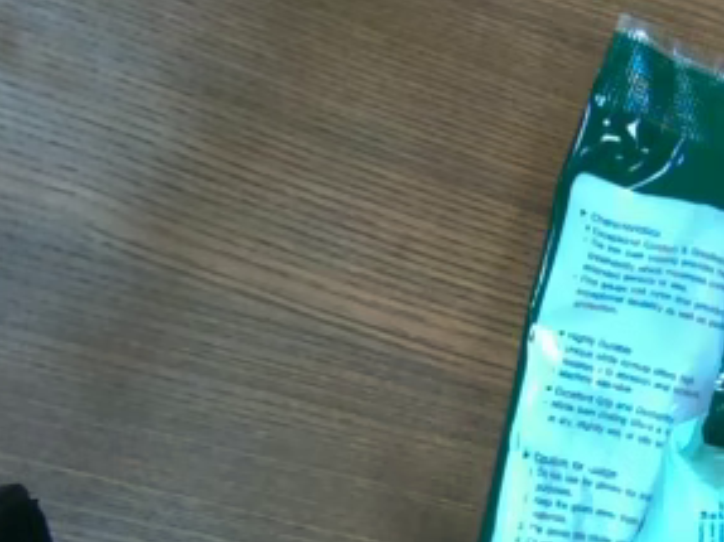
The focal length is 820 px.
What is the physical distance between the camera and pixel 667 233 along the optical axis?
217 millimetres

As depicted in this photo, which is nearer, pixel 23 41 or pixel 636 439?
pixel 636 439

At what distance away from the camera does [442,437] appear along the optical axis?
0.228 m

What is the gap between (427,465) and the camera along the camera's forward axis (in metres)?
0.228

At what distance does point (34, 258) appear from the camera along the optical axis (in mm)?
234

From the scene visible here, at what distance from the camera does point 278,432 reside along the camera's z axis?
0.230m

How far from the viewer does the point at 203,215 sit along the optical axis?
234mm

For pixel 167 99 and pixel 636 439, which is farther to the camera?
pixel 167 99

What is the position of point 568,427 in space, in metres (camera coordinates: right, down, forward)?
(0.054, 0.041, 0.210)

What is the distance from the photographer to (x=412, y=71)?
9.31 inches

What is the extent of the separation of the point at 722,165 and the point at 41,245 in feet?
0.614

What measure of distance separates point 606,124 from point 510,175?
0.102ft

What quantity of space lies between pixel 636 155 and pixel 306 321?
0.103 metres

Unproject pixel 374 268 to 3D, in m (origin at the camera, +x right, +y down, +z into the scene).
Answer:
(0.004, -0.001, 0.232)

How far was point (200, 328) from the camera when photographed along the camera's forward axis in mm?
232

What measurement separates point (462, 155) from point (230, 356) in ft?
0.278

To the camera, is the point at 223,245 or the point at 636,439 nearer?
the point at 636,439

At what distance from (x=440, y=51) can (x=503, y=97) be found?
23 millimetres

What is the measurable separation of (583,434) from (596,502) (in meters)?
0.018

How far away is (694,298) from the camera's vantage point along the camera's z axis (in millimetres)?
213

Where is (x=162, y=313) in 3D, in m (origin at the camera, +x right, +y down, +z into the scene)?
(-0.052, 0.011, 0.233)
